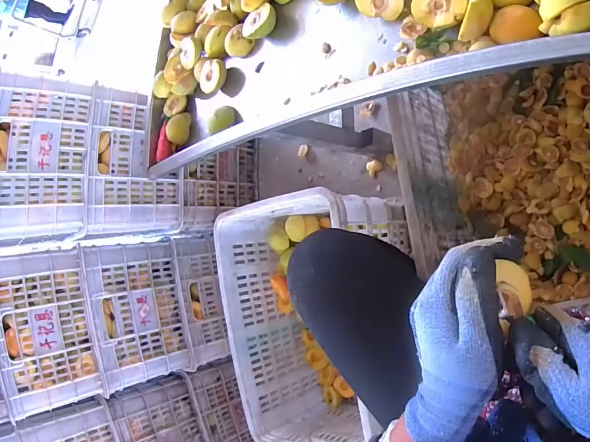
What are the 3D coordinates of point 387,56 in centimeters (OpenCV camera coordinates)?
(9.7, -19.8, 45.1)

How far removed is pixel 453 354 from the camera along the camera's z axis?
0.230 metres

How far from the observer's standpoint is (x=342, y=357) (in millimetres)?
447

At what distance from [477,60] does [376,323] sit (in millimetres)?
298

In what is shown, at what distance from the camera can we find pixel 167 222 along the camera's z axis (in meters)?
1.024

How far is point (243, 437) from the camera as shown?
3.800 ft

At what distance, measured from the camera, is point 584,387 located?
7.28 inches

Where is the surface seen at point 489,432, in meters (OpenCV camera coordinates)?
(0.148, 0.175, 0.271)

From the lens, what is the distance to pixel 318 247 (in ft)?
1.567

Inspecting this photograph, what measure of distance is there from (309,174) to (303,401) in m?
0.598

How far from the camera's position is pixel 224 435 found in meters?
1.122

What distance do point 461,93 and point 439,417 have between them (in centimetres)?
61.0

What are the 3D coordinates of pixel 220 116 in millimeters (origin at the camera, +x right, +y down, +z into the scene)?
(-133, -169, 651)

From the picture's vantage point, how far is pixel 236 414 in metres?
1.154

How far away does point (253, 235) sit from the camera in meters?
0.976
